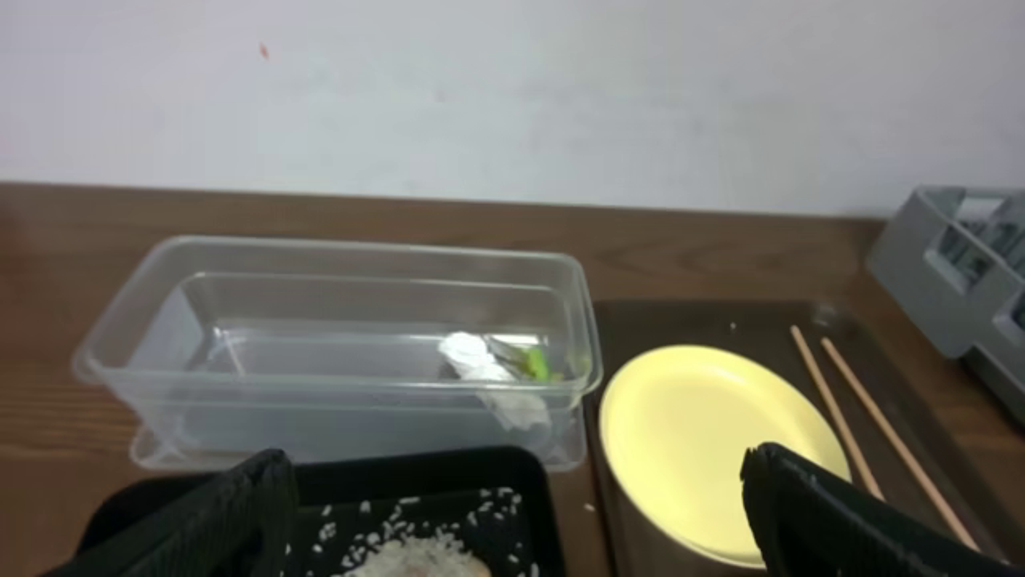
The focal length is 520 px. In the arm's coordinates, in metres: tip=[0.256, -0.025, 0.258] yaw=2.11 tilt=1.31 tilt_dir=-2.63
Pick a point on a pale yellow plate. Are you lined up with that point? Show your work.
Pale yellow plate: at (695, 403)
Spot straight below the gripper: below the image
Gap right in the image ≈ 0.176 m
Gap up in the image ≈ 0.215 m
Image right, in the arm's axes = (cos(yaw), sin(yaw)) = (cos(2.11), sin(2.11)) = (-0.513, 0.858)
Image up, in the arm's axes = (-sin(yaw), cos(yaw)) = (-0.858, -0.513)
Move = gap right × image right + gap up × image up = 0.176 × (-0.513, 0.858) + 0.215 × (-0.858, -0.513) = (-0.275, 0.041) m
Goal = tip + move = (0.256, -0.025) + (-0.275, 0.041) = (-0.019, 0.016) m
Length of the move = √((-0.275)² + 0.041²) = 0.278 m
Lined up (within 0.02 m)? 0.278 ≥ 0.02, so no
